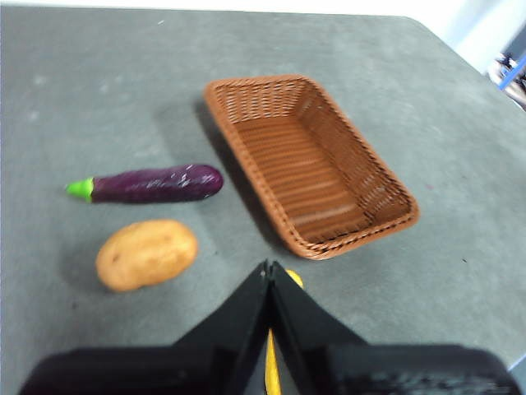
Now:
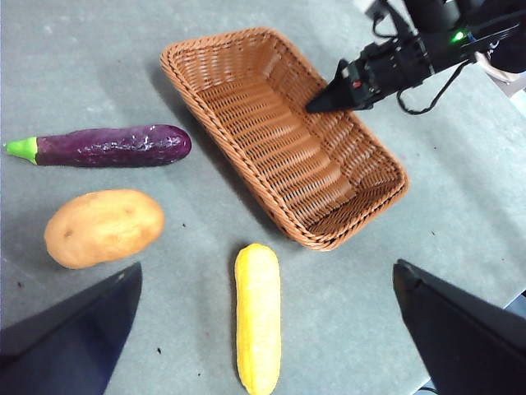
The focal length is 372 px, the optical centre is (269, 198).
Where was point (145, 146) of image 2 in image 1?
[183, 183]
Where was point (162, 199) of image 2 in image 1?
[197, 230]
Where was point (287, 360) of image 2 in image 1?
hidden
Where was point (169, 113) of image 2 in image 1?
[205, 155]
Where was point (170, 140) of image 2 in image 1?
[205, 177]
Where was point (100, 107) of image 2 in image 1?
[146, 152]
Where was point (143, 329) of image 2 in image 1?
hidden
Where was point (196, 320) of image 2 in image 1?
hidden
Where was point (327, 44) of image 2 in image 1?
[351, 86]
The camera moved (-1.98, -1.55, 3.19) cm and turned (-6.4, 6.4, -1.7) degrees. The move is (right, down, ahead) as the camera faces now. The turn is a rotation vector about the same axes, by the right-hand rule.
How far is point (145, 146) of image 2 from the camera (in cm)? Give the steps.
Same point in image 1: (183, 183)
Lens distortion: small
Without the rotation = (183, 183) rotated by (6.4, -6.4, 1.7) degrees = (138, 136)
Parallax in y = 136 - 146 = -10 px
Pixels from centre = 136 - 198 = -62 px
Depth = (focal length * move down - pixels from centre * move ahead) / parallax = (372 * (-1.55) - (-62) * 3.19) / (-10) = (-576.6 - (-197.78)) / (-10) = -378.82 / (-10) = 37.9 cm
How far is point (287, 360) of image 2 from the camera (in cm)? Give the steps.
Same point in image 1: hidden, so can't triangulate
Depth ~ 35.5 cm
